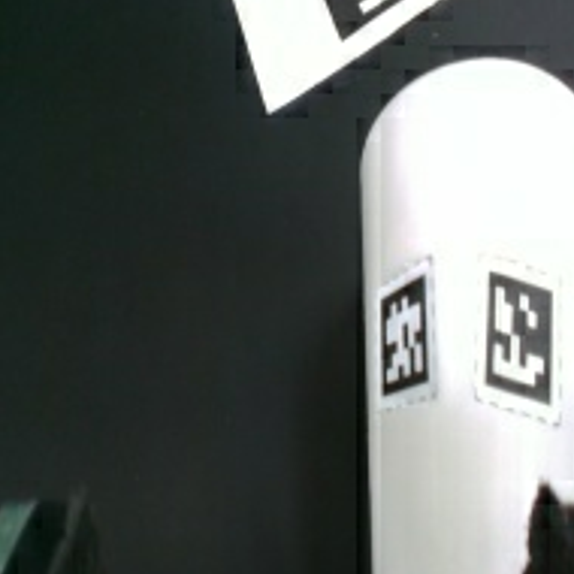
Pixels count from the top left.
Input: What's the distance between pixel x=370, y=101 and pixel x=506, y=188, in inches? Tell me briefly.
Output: Straight-line distance, pixel x=370, y=101 to pixel x=506, y=188: 5.3 in.
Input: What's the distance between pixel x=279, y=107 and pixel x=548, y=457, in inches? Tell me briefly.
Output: Straight-line distance, pixel x=279, y=107 to pixel x=548, y=457: 7.2 in.
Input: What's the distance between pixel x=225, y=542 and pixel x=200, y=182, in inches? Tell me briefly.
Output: Straight-line distance, pixel x=225, y=542 to pixel x=200, y=182: 4.5 in.
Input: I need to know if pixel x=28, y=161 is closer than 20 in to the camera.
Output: yes
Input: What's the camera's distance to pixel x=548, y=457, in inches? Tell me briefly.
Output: Pixel x=548, y=457 has a depth from the camera of 5.3 in.
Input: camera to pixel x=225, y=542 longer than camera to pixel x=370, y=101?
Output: no
